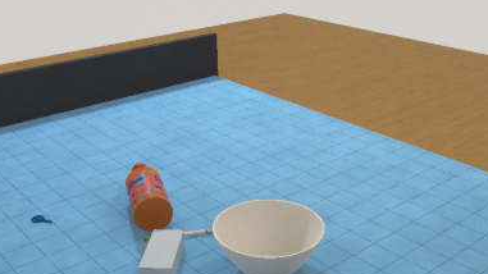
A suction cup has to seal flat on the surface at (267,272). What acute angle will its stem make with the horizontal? 32 deg.
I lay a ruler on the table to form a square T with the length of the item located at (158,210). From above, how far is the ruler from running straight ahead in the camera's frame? 74 deg.
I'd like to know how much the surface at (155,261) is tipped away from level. 2 deg.
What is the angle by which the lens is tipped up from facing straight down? 68 deg.
